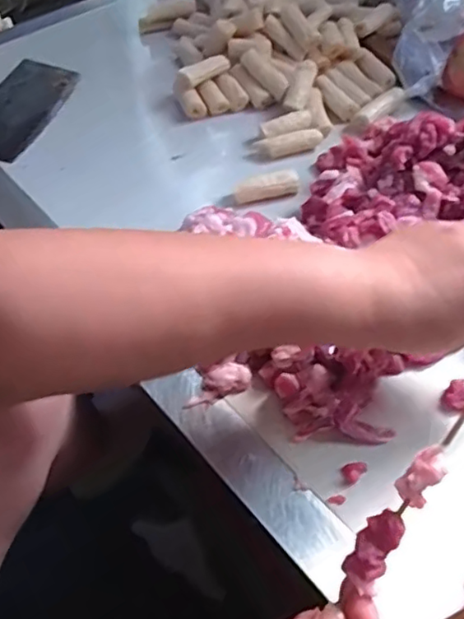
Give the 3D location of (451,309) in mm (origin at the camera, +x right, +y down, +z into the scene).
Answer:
(117, -1, 318)

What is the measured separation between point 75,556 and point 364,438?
610 mm

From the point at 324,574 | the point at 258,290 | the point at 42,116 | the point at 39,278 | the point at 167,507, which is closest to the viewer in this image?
the point at 39,278

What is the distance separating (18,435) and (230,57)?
46.9 centimetres

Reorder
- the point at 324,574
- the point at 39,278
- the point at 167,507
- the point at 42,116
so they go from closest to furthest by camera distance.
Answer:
the point at 39,278 → the point at 324,574 → the point at 42,116 → the point at 167,507

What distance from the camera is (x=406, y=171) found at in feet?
1.549

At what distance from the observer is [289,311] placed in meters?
0.297

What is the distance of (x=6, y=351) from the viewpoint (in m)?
0.261

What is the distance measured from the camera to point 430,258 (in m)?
0.327

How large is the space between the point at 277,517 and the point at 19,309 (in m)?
0.203

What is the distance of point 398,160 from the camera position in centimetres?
47.0

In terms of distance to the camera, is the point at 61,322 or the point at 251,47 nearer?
the point at 61,322

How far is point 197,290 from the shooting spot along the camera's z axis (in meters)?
0.284

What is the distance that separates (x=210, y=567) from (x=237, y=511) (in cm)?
8.4

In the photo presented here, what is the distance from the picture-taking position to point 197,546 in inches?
33.16

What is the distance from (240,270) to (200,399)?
0.139 m

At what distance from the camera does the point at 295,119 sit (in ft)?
1.885

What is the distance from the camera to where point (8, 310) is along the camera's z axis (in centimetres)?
25.1

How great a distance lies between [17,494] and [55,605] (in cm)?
52.5

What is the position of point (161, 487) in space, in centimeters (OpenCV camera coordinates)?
(-10.4, 26.0, 86.2)

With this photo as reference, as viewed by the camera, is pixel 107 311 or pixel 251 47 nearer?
pixel 107 311

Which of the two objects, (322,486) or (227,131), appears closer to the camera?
(322,486)

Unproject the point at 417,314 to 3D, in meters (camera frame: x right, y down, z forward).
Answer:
(0.099, 0.003, 0.317)
